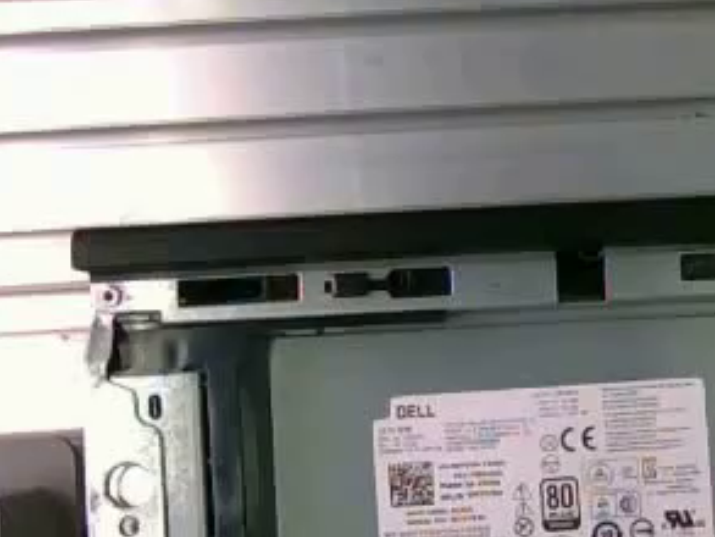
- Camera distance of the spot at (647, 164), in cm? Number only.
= 37.7
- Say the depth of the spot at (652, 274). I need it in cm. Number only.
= 21.0
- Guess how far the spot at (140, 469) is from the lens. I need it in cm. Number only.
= 21.6
